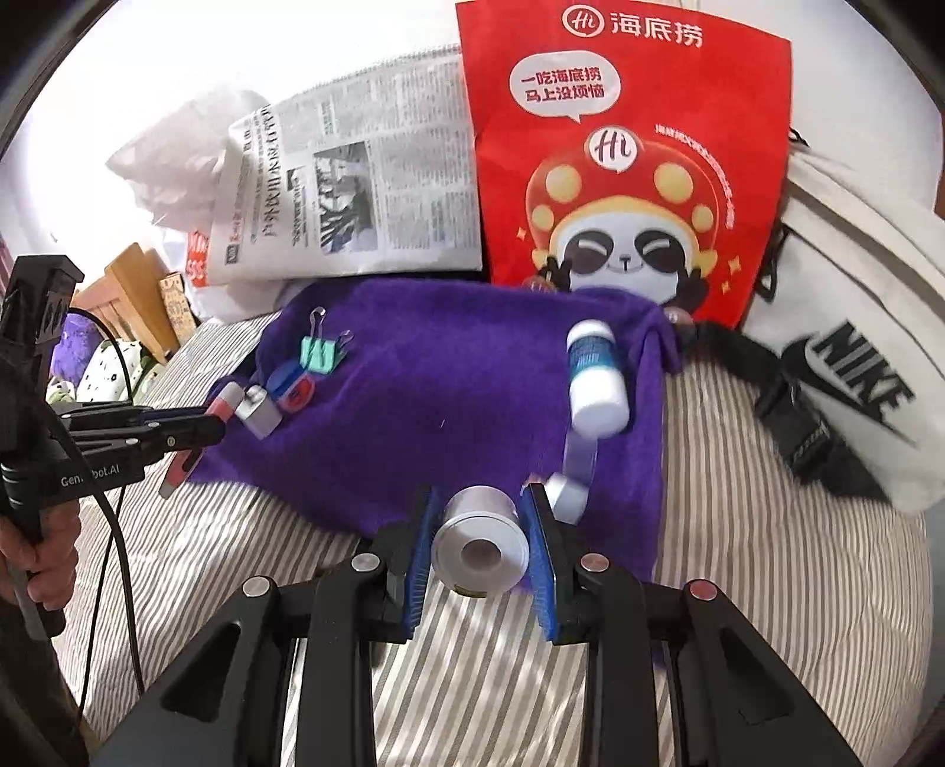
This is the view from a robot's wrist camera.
> If the small white cap at column 566, row 494 were pushed to the white tape roll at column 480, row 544, would it move closer to the viewer or farther from the viewer?
closer
> Which is it for the white bottle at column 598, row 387 to reach the white tape roll: farther from the camera, or closer to it?
closer
> On screen, must the white bottle move down or up to reach the white tape roll?
down
> Is the white bottle narrow enough for gripper fingers that max out at 2 centimetres? (Y/N)
N.
